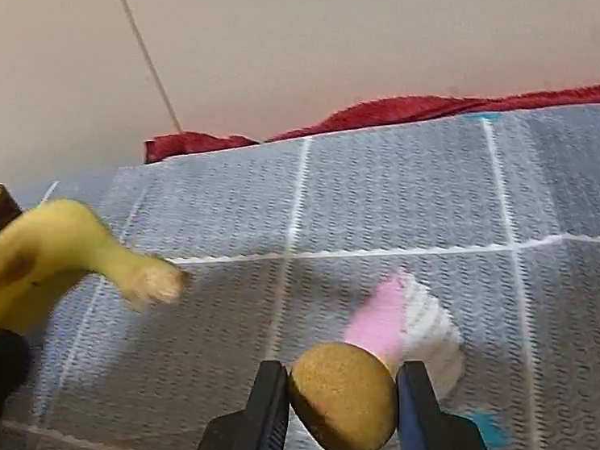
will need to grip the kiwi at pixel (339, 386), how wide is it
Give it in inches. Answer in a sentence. The physical width of the kiwi at pixel (339, 386) comes out to 0.9in.
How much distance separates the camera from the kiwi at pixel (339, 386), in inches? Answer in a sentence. The kiwi at pixel (339, 386) has a depth from the camera of 4.3in.
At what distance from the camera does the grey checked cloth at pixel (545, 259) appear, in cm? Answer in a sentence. The depth of the grey checked cloth at pixel (545, 259) is 20.2cm.
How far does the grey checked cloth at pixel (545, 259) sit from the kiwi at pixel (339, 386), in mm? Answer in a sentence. Measured in 3D, the distance from the kiwi at pixel (339, 386) to the grey checked cloth at pixel (545, 259) is 131mm.
